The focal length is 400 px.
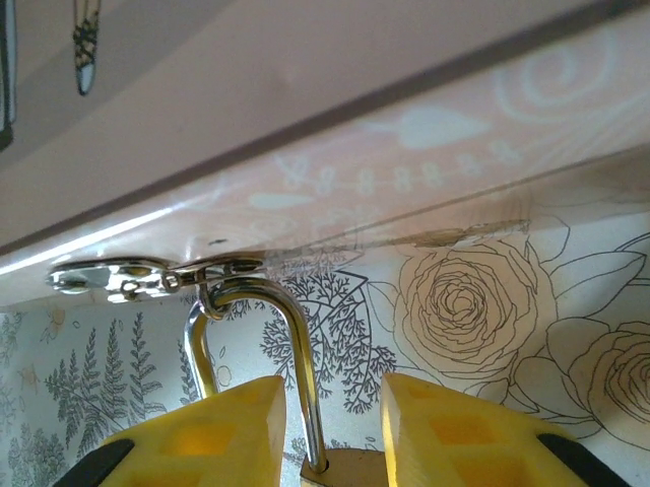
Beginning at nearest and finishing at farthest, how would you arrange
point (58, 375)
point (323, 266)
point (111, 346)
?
1. point (323, 266)
2. point (111, 346)
3. point (58, 375)

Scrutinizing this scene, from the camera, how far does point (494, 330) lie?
99mm

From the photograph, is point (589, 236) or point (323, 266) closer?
point (589, 236)

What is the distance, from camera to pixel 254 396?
3.13 inches

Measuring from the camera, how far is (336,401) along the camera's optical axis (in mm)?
120

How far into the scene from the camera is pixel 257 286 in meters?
0.091

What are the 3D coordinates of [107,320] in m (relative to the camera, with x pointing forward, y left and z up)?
(0.184, 0.103, -0.036)

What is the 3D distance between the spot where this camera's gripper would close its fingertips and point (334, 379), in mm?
28

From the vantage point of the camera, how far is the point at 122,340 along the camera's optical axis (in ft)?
0.581

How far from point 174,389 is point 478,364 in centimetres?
11.8

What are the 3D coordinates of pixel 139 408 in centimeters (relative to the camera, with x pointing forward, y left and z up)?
(16.7, 8.0, -7.0)

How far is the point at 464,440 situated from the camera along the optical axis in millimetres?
73

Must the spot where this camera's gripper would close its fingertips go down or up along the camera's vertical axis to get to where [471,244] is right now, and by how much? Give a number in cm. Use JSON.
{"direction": "up", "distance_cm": 3.5}

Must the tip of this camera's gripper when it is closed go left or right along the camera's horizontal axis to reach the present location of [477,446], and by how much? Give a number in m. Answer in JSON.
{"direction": "right", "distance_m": 0.023}

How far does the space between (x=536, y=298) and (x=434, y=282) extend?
0.025m

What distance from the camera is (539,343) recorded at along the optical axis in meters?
0.094

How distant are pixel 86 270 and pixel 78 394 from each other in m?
0.168

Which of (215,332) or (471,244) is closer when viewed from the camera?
(471,244)

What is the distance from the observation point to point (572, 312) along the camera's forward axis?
0.298 feet

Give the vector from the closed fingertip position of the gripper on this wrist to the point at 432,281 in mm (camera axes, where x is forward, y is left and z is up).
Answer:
(15, -28, 25)

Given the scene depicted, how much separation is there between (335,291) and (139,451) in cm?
7.2

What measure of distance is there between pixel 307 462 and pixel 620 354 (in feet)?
0.288

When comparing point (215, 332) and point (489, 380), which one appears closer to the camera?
point (489, 380)

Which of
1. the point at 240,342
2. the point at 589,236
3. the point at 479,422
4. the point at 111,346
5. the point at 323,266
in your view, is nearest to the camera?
the point at 479,422

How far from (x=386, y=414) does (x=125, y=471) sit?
0.052 metres

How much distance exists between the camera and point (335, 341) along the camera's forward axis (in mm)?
122

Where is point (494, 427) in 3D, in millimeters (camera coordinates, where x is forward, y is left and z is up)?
(67, -29, -32)
